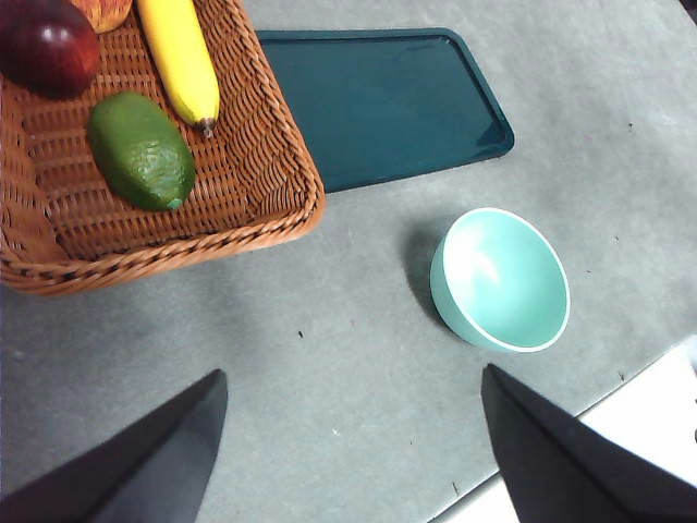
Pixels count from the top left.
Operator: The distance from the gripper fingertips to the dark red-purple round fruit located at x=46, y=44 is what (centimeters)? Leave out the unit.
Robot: 31
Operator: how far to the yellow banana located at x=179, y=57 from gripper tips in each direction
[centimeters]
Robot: left by 13, then up by 8, then forward by 28
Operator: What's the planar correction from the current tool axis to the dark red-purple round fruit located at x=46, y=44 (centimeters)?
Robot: left by 19, then up by 9
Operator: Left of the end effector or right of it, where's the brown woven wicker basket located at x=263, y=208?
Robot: left
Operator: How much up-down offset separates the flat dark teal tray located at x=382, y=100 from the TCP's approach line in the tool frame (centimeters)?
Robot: up by 5
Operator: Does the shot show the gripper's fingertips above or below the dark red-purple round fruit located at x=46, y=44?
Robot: below
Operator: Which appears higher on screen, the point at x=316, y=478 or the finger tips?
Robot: the finger tips
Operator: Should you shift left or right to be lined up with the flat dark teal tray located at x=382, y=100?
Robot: right
